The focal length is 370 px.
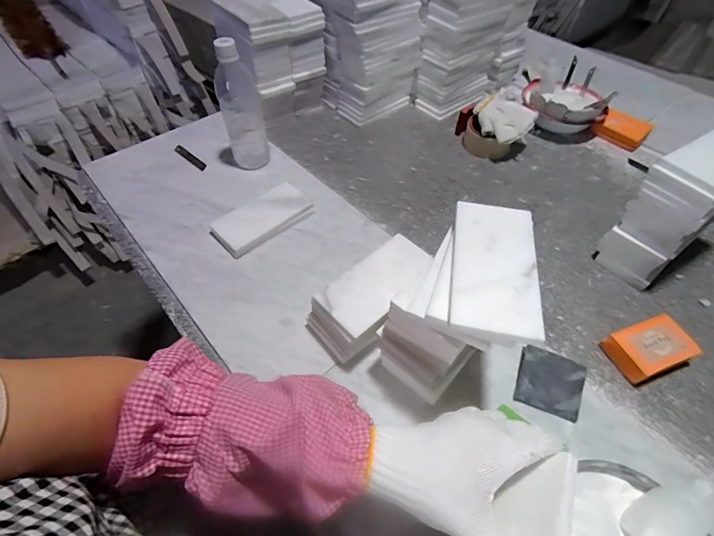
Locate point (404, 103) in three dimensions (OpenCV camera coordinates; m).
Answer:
(0.113, -0.388, 0.882)

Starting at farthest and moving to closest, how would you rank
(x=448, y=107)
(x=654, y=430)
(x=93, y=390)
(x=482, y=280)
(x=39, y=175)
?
(x=39, y=175) > (x=448, y=107) > (x=654, y=430) > (x=482, y=280) > (x=93, y=390)

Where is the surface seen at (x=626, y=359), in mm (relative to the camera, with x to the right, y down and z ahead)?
(333, 113, 461)

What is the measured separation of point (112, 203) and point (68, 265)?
1.256m

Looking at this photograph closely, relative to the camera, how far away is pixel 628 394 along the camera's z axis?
0.456 metres

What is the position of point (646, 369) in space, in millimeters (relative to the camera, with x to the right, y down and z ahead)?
(348, 122, 448)

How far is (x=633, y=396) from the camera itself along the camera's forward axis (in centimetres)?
45.5

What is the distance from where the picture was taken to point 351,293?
0.439 meters

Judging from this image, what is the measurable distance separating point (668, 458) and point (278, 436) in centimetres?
43.3

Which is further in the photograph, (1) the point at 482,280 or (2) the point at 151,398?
(1) the point at 482,280

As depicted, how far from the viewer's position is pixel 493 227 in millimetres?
371

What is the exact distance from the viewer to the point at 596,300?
21.41 inches

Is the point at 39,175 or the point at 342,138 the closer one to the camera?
the point at 342,138

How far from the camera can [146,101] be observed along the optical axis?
152.6cm

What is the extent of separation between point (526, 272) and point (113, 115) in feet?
5.745

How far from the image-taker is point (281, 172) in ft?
2.202

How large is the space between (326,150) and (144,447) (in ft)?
2.043

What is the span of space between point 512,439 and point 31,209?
1761 millimetres

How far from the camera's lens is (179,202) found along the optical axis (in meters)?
0.643

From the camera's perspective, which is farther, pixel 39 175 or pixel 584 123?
pixel 39 175

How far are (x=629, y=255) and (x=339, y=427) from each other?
1.656 feet

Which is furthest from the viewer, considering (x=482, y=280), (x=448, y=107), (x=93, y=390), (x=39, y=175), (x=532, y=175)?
(x=39, y=175)

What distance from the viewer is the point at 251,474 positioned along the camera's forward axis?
0.278 m
